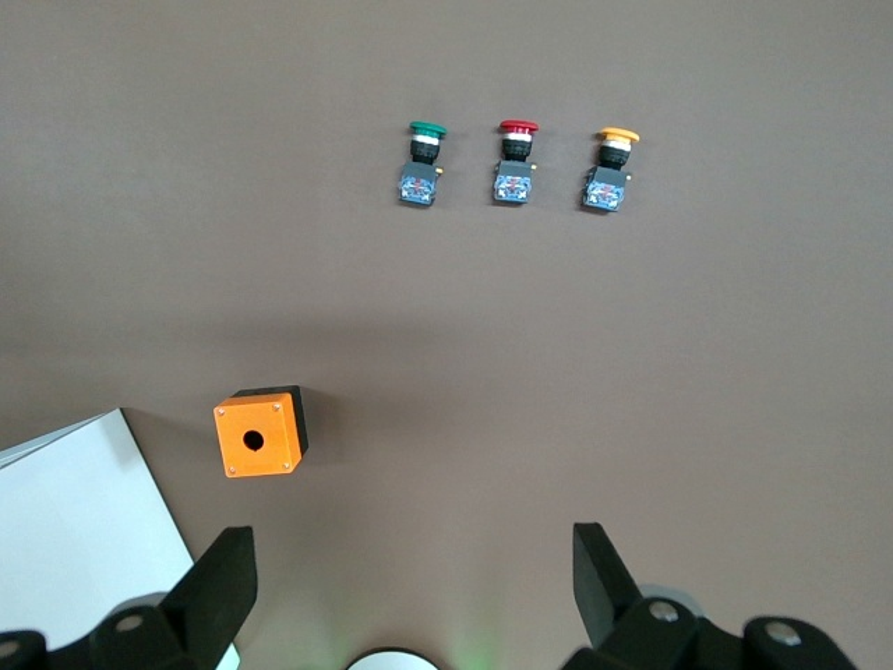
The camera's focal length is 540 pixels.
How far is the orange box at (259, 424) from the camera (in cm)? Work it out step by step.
True size ~ 8.9 cm
Opposite edges: (256, 390), (264, 473)
Apparent size = sqrt((264 - 256)**2 + (473 - 390)**2) = 83 px
Depth = focal length * true size / apparent size = 540 * 8.9 / 83 = 57.9 cm
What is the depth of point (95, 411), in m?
0.620
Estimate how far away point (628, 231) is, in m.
0.570
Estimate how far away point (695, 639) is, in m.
0.098
